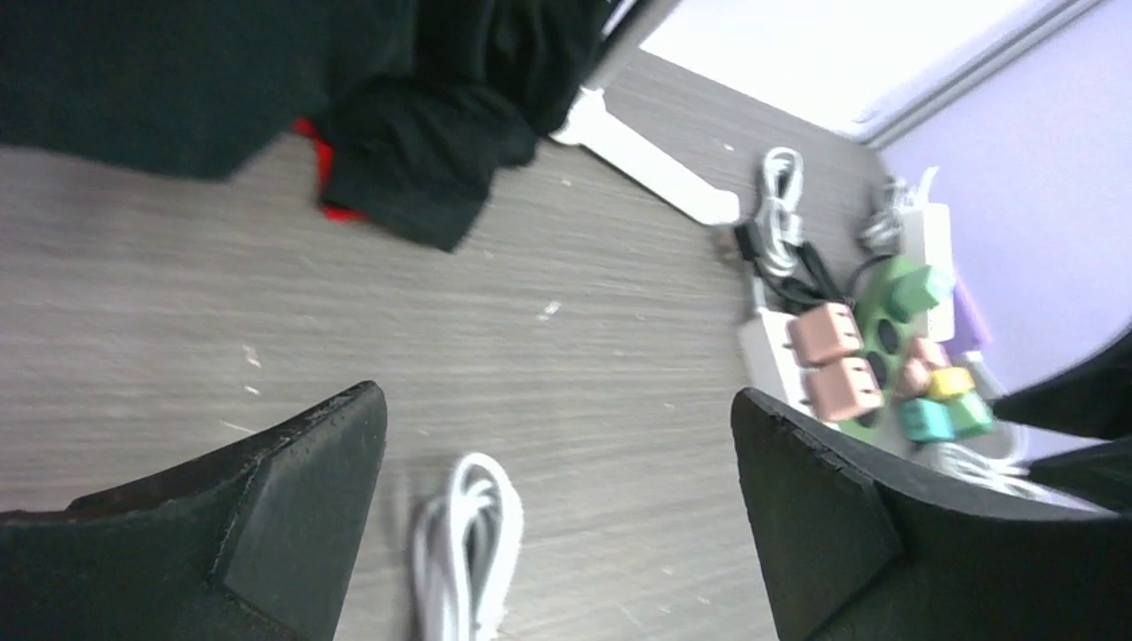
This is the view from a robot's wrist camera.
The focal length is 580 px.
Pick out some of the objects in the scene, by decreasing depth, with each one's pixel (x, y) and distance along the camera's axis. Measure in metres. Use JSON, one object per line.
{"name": "white coiled cable", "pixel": [880, 233], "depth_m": 0.693}
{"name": "white power strip", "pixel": [927, 233], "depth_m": 0.646}
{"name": "pink cube block", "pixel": [931, 353], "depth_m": 0.631}
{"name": "yellow block", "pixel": [944, 385], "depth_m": 0.585}
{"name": "teal block", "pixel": [924, 419], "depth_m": 0.579}
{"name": "white coiled cable", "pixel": [778, 226], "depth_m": 0.562}
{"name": "pink cube block", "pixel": [913, 379], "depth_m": 0.559}
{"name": "black cable", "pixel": [797, 295], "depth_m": 0.557}
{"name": "teal block", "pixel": [919, 291], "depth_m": 0.553}
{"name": "white power strip", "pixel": [772, 365], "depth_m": 0.473}
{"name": "pink cube block", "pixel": [828, 333], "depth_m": 0.455}
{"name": "pink cube block", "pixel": [845, 389], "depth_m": 0.439}
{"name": "black cloth", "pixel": [419, 104], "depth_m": 0.350}
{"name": "red cloth", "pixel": [305, 128], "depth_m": 0.343}
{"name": "white coiled cable", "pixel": [466, 542], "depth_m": 0.297}

